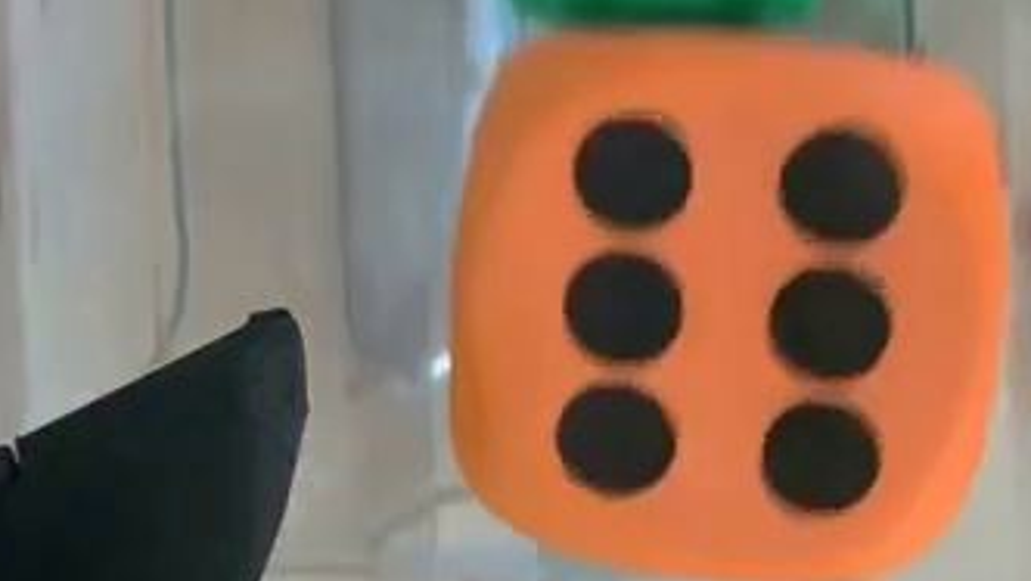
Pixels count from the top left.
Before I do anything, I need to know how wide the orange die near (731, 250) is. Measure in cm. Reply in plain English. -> It measures about 7.9 cm.
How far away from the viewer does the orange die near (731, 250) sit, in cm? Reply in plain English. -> That's 14.2 cm.
